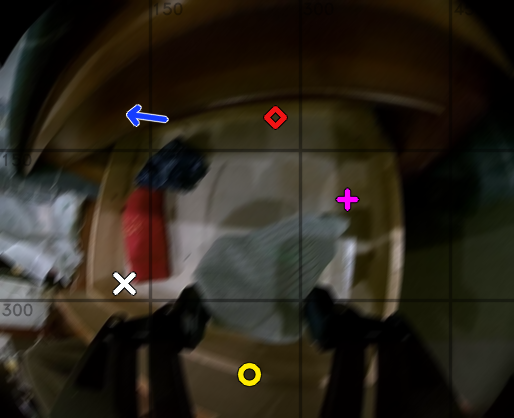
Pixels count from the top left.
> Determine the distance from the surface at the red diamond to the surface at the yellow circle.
0.292 metres.
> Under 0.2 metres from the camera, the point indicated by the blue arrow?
Yes.
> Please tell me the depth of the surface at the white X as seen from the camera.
0.269 metres.
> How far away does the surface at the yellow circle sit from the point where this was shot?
0.125 metres.
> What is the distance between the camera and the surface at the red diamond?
0.245 metres.
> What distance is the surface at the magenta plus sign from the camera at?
0.199 metres.
